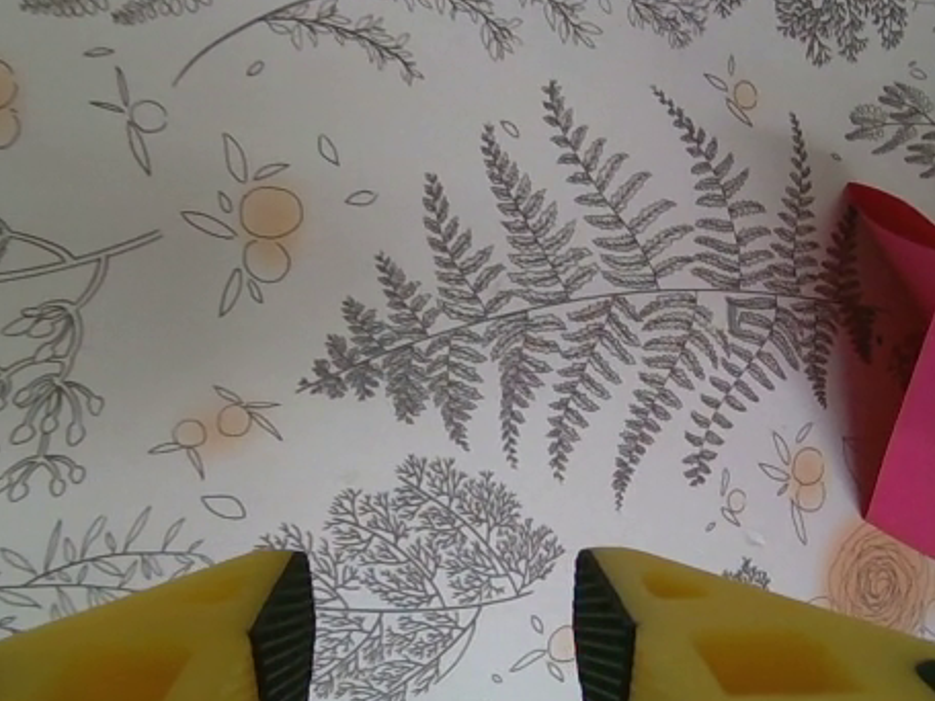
So is the paper at pixel (337, 177) left of the fingers, or right of them? Answer in a sentence.

Measured against the claw, the paper at pixel (337, 177) lies left.

